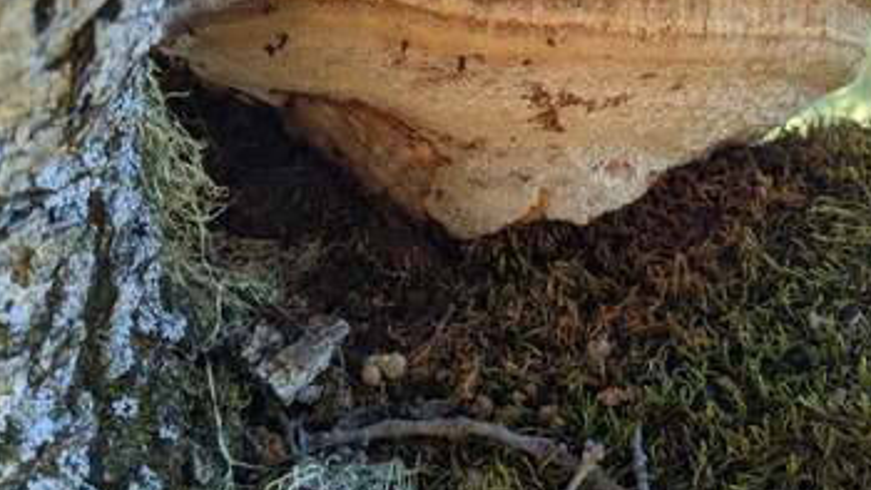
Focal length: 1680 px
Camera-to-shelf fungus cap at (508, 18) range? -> 47.9 cm
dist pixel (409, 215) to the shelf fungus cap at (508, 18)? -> 12.1 cm
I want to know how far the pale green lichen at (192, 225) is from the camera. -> 55.4 cm
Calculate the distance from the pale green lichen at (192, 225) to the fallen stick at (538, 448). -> 14.0 cm
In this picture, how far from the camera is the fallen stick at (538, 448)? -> 50.8 cm
